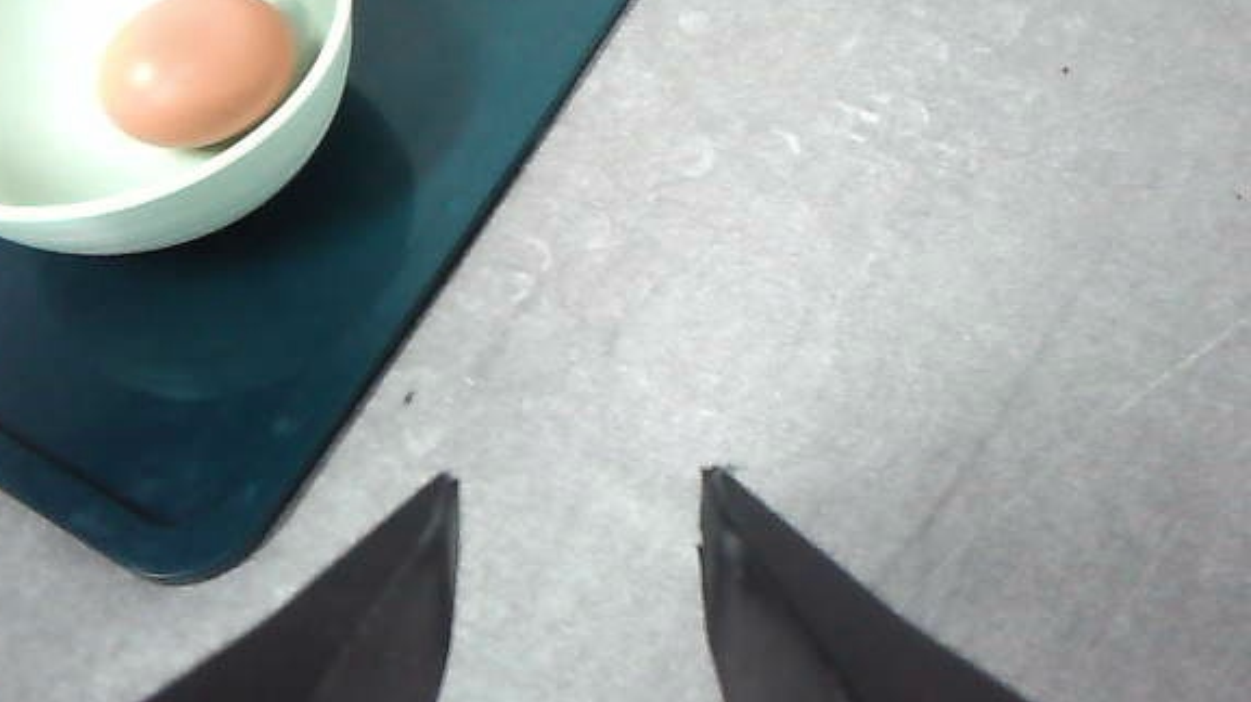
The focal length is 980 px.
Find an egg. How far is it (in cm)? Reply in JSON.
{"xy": [198, 66], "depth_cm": 27.5}
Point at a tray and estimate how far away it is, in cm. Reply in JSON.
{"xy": [155, 399], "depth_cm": 27.2}
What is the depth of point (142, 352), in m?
0.279
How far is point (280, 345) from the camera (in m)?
0.279
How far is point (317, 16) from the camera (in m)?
0.290
